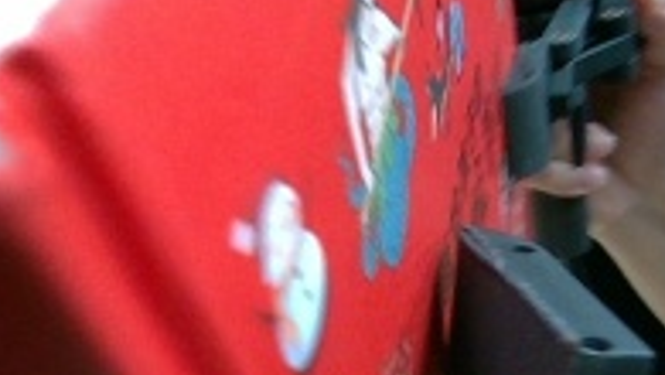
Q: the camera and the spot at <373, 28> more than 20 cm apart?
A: no
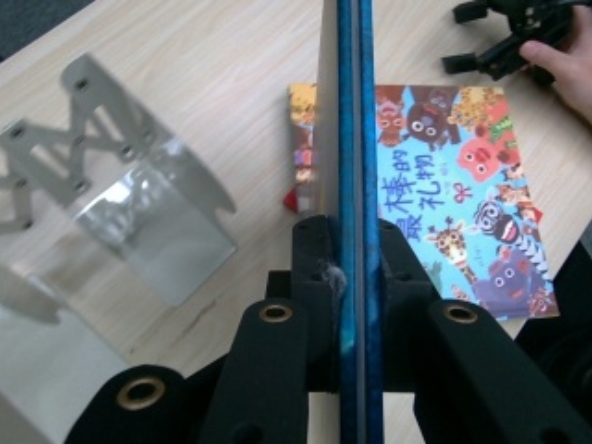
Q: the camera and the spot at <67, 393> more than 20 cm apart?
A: yes
